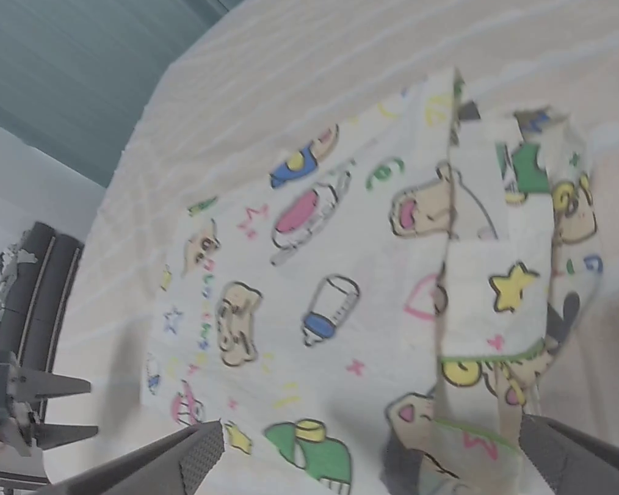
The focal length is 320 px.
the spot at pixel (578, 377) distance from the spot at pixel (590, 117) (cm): 14.6
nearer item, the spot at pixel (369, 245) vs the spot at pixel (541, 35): spot at pixel (369, 245)
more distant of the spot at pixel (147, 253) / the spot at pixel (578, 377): spot at pixel (147, 253)
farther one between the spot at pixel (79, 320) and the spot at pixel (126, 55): spot at pixel (126, 55)
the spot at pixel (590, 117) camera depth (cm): 13.1
